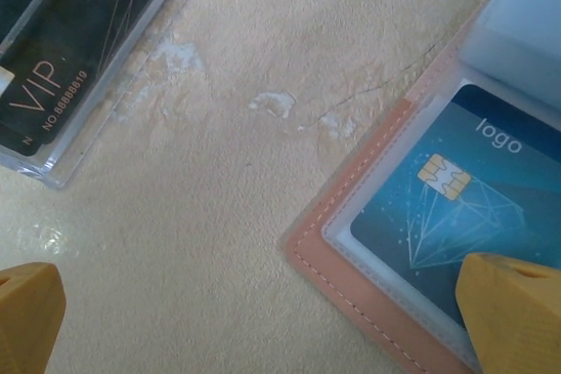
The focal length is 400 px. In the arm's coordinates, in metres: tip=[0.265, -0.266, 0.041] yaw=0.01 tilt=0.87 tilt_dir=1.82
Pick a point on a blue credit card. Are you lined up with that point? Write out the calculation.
Blue credit card: at (441, 214)
Spot straight below the gripper: (279, 277)
Offset right in the picture ≈ 0.045 m
Offset up in the picture ≈ 0.015 m
Picture right, in the arm's axes = (cos(yaw), sin(yaw)) = (cos(0.01), sin(0.01)) = (1.000, 0.010)
Picture up, in the arm's axes = (-sin(yaw), cos(yaw)) = (-0.010, 1.000)
Move = offset right × picture right + offset up × picture up = 0.045 × (1.000, 0.010) + 0.015 × (-0.010, 1.000) = (0.045, 0.015) m
Target = tip + move = (0.265, -0.266) + (0.045, 0.015) = (0.310, -0.251) m
Length of the move = √(0.045² + 0.015²) = 0.047 m
Lined up (within 0.02 m)? 0.047 ≥ 0.02, so no
